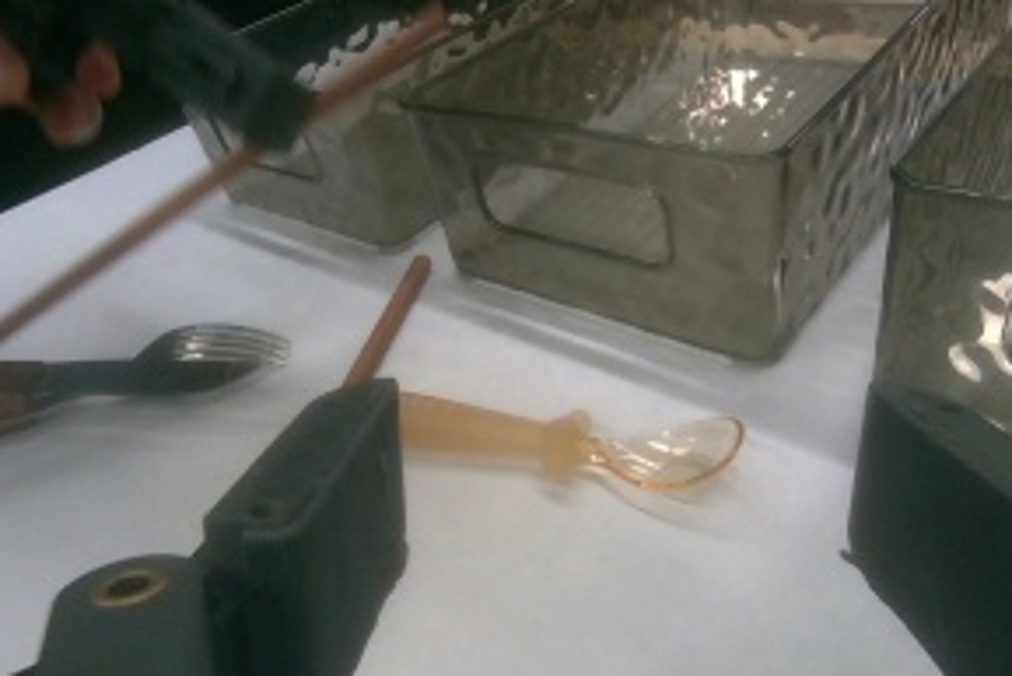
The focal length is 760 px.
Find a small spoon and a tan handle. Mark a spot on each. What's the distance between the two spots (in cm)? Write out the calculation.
Small spoon: at (670, 457), depth ≈ 23.3 cm
Tan handle: at (442, 425), depth ≈ 24.9 cm
Offset in the image plane ≈ 7.2 cm
Depth offset = 24.9 − 23.3 = 1.6 cm
Straight-line distance = √(offset in the image plane² + depth offset²) = √(7.2² + 1.6²) = 7.4 cm
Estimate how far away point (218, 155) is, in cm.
40.5
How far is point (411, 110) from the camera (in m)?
0.280
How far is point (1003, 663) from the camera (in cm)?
6.9
